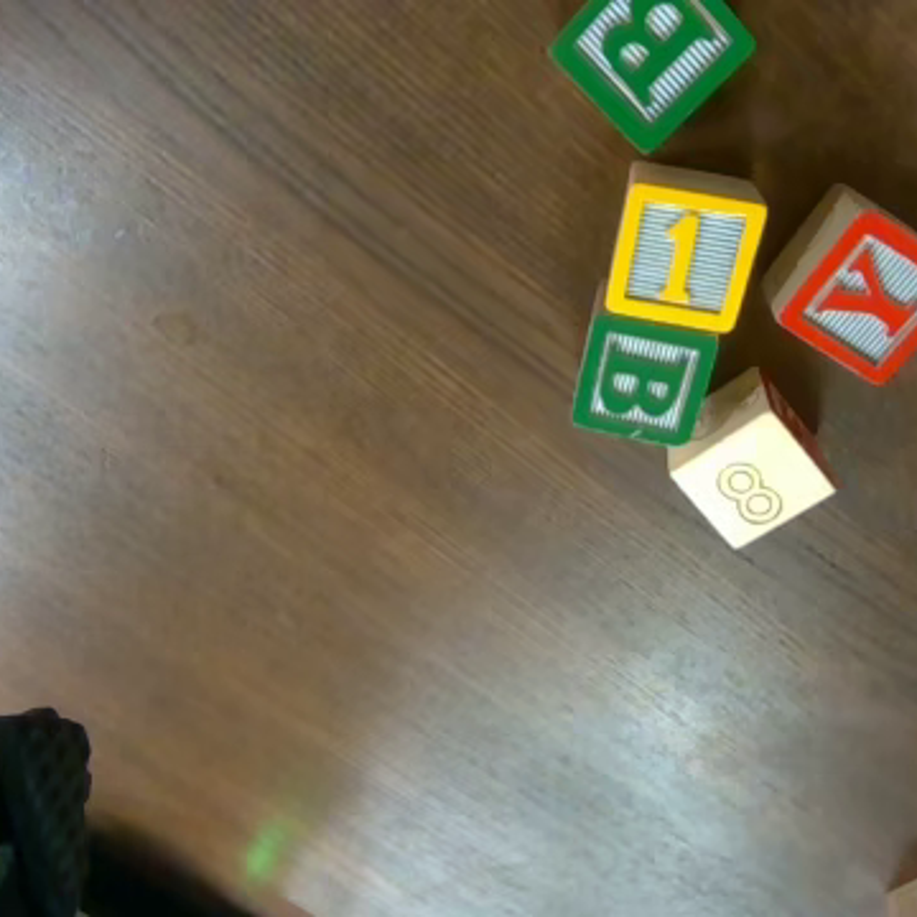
**Question:** If you guide a person facing the camera toward the yellow cube located at <691, 215> by clock directions, with 12 straight ahead, is it closer to 3 o'clock or 9 o'clock?
a) 3 o'clock b) 9 o'clock
**Answer:** b

**Question:** Scanning this photo from bottom to top, which do you reach first, the yellow cube located at <691, 215> or the green cube located at <648, 365>?
a) the yellow cube b) the green cube
**Answer:** b

**Question:** Suppose the picture is rotated 360 degrees. Which side of the gripper would the yellow cube located at <691, 215> then be on, left or right?
a) right b) left
**Answer:** a

